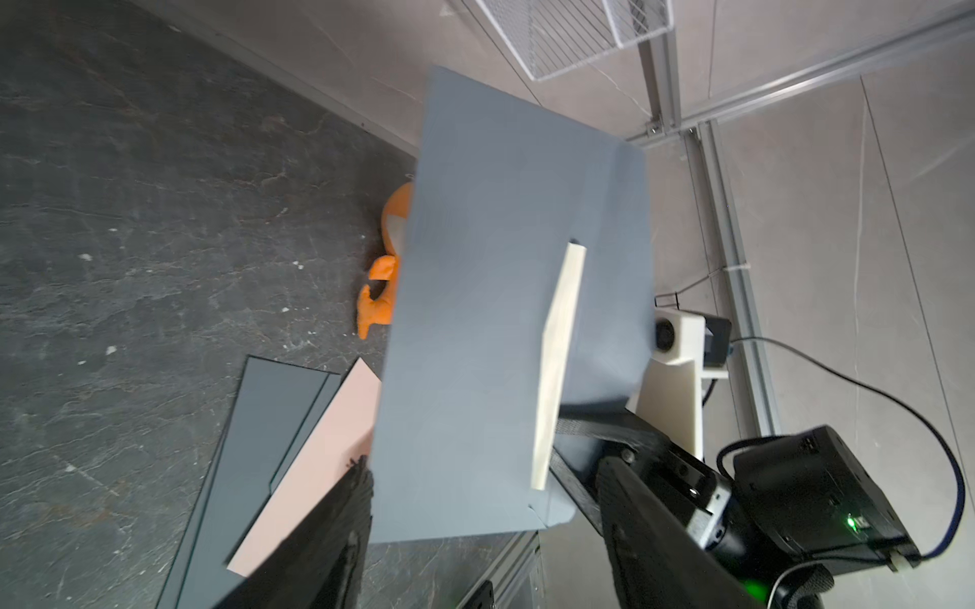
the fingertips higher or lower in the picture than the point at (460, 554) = higher
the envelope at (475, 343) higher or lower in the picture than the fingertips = higher
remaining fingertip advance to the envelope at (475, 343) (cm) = 8
